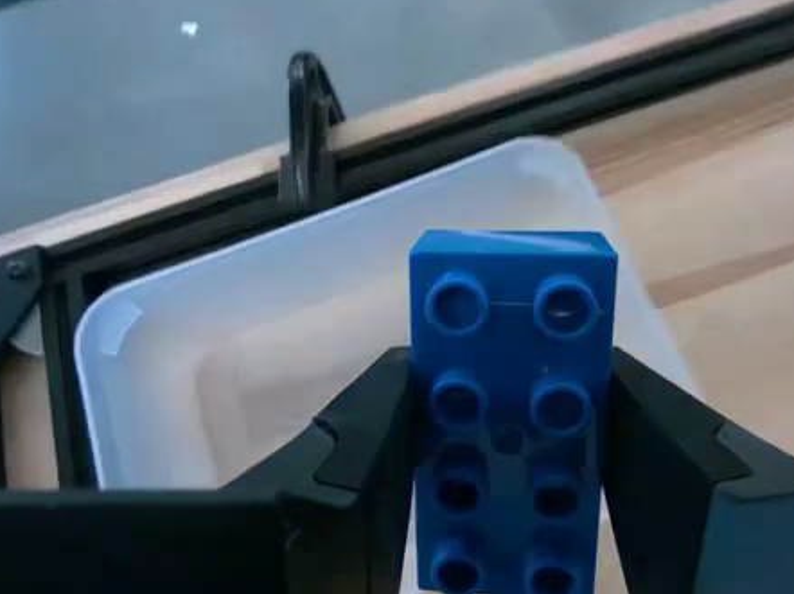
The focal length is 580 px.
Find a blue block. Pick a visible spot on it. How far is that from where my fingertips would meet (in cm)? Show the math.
Where the fingertips would meet: at (505, 379), depth ≈ 11.0 cm
Blue block: at (512, 338), depth ≈ 8.8 cm
Forward = object depth - fingertip depth = 8.8 - 11.0 = -2.2 cm
Right of the fingertips ≈ -0.1 cm
Down from the fingertips ≈ -1.0 cm
Total distance = √(forward² + right² + down²) = √((-2.2)² + (-0.1)² + (-1.0)²) = 2.4 cm
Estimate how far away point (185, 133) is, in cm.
133.2
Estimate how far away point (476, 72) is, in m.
1.32
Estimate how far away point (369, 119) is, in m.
0.28
